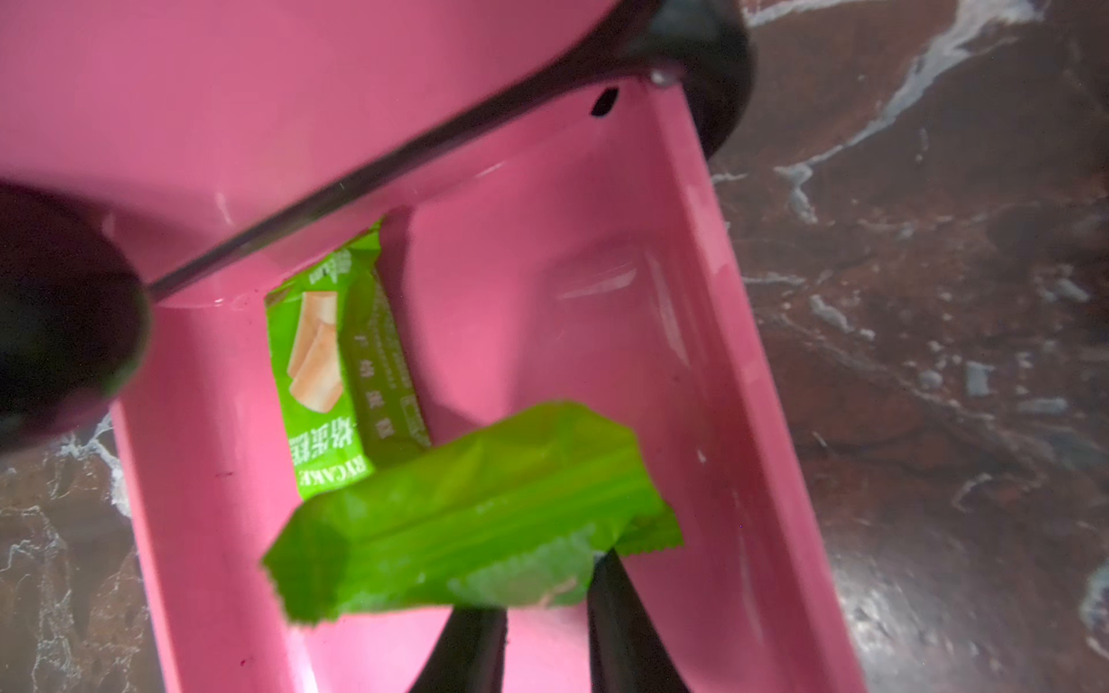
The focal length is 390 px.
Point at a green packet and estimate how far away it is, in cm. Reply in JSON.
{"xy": [352, 417], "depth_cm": 10.0}
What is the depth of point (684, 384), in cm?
9.6
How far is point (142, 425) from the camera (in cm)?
11.9
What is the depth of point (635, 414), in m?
0.100
